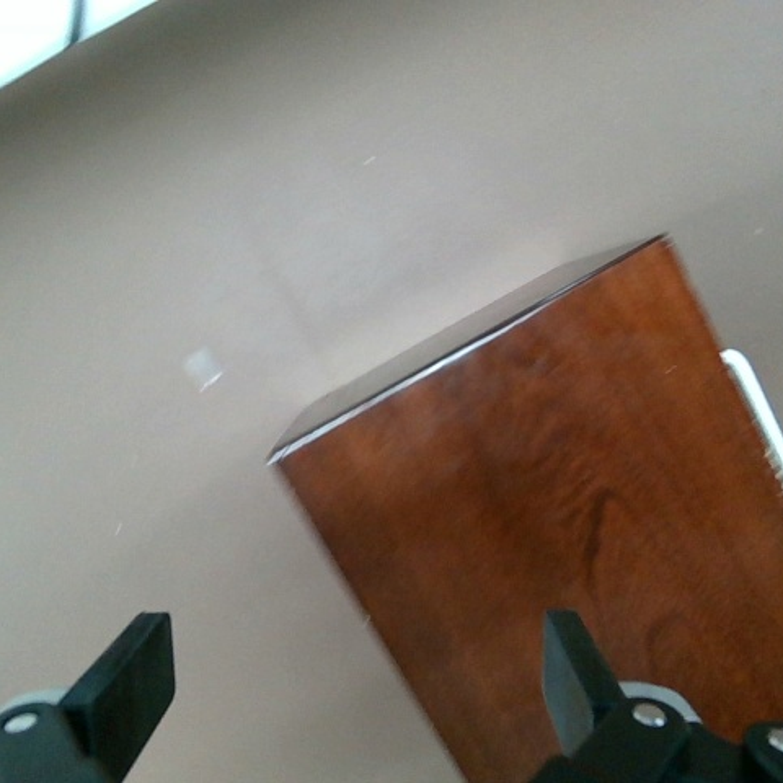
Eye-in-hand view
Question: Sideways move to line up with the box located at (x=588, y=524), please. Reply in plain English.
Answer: The lateral offset of the box located at (x=588, y=524) from the gripper fingertips is 0.123 meters to the right.

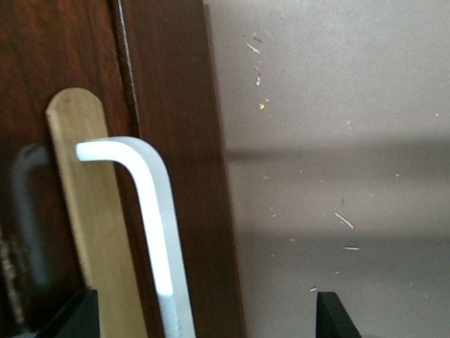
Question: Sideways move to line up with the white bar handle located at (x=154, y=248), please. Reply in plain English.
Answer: The lateral offset of the white bar handle located at (x=154, y=248) from the gripper fingertips is 0.019 meters to the left.

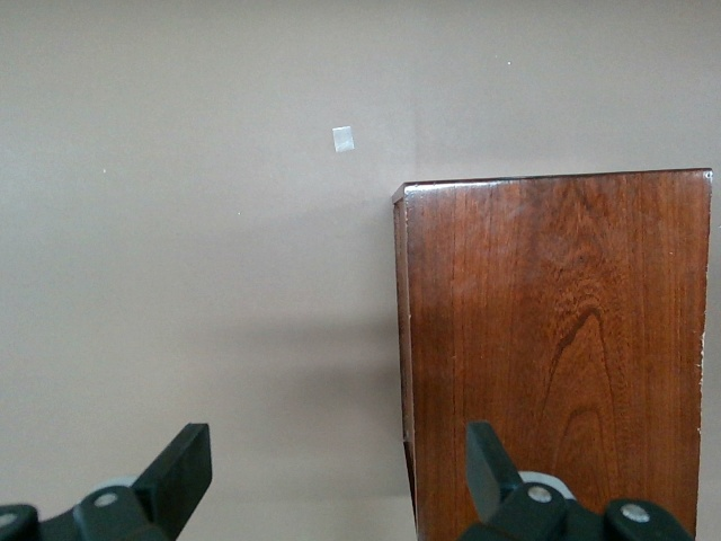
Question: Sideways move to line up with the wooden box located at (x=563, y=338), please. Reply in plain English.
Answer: The lateral offset of the wooden box located at (x=563, y=338) from the gripper fingertips is 0.183 meters to the right.

